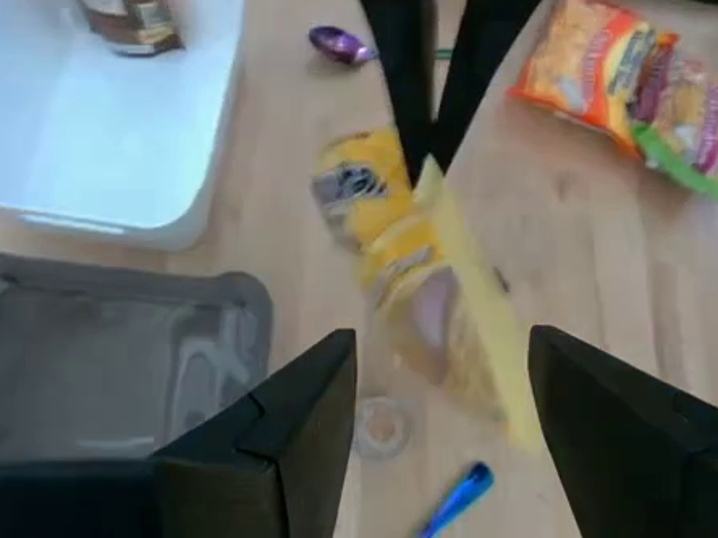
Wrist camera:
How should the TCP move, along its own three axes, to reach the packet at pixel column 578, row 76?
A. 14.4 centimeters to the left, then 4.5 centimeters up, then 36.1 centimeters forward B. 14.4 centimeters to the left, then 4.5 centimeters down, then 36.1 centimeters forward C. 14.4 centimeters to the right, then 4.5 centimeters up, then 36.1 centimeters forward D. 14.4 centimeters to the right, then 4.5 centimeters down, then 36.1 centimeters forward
C

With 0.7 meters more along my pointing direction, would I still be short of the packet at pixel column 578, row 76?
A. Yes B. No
B

